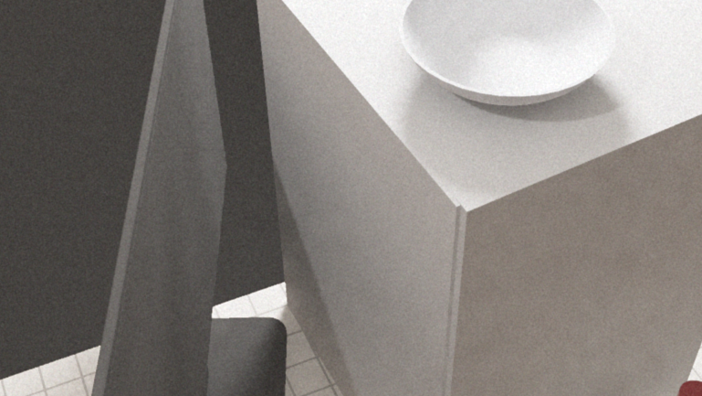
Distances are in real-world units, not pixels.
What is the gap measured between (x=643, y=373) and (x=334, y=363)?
1.130ft

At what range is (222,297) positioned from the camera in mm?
2483

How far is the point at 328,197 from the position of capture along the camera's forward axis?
98.6 centimetres

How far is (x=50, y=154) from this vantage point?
112.07 inches

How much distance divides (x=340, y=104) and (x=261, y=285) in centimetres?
167.9

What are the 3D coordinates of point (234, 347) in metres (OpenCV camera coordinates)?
(-0.141, 0.181, 1.244)

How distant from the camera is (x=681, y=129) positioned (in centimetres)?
78.9

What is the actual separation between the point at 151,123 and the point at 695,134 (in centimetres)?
43.7

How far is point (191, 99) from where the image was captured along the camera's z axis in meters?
1.068

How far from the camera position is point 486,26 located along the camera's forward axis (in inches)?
33.91

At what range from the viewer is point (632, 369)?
103.7 centimetres

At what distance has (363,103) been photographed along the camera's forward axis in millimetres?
816

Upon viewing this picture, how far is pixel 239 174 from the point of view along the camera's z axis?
2778 millimetres

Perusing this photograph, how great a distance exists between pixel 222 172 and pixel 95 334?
4.062 ft

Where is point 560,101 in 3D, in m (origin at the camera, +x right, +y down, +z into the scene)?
(0.163, -0.075, 0.802)

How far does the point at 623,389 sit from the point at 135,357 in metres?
0.532

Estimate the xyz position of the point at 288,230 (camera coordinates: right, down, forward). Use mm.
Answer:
(-70, 36, 1161)
